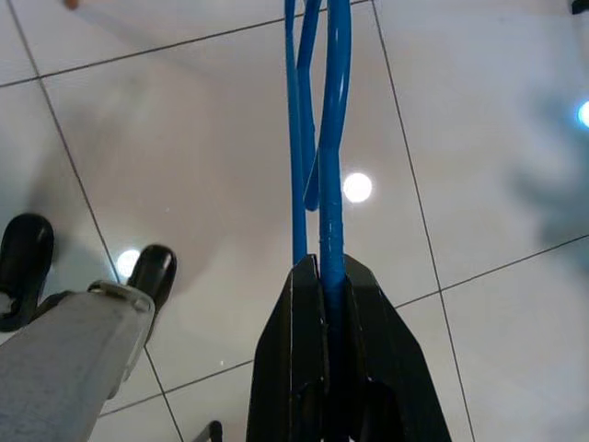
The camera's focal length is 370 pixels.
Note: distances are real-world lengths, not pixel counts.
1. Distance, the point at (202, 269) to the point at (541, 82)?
approx 862 mm
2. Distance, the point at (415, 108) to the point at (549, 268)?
approx 502 mm
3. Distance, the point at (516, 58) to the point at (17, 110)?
approx 1001 mm
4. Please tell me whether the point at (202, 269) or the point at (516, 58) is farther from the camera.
The point at (516, 58), by depth.
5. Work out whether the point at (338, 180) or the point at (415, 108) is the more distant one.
It's the point at (415, 108).
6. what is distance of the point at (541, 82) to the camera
849 mm from the camera.
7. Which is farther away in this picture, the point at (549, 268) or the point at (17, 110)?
I think the point at (549, 268).
